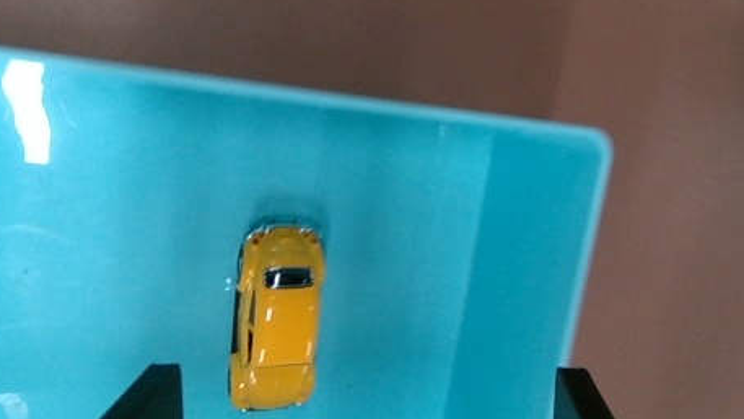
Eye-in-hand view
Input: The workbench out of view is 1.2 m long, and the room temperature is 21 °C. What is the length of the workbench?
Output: The workbench is 1.2 m long.
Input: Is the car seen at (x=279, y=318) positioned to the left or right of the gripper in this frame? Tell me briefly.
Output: From what I can see, left.
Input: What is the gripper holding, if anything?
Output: Nothing
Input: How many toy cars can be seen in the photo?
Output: There is one toy car.
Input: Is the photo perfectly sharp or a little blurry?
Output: A little blurry
